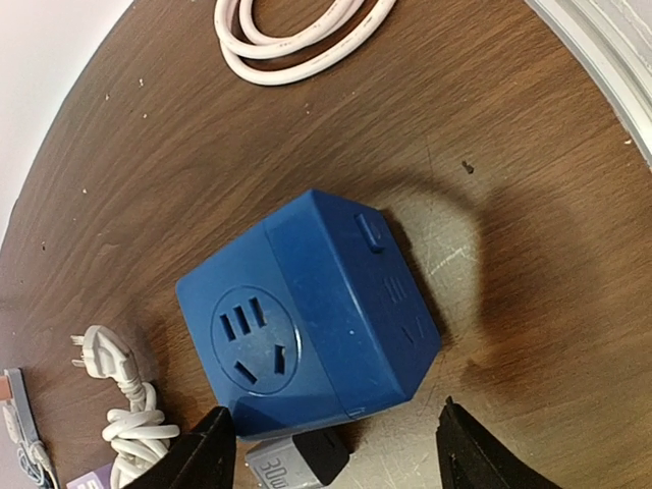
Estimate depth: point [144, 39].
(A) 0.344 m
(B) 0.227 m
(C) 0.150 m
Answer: B
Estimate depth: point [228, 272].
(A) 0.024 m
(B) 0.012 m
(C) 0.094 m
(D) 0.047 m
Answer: C
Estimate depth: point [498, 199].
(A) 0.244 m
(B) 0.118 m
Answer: B
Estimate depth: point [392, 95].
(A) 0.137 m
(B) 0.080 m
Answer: A
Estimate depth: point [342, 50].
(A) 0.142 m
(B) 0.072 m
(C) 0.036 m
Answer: A
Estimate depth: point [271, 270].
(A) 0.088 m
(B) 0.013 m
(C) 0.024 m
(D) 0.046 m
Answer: A
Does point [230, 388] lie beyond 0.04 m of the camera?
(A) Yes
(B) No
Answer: A
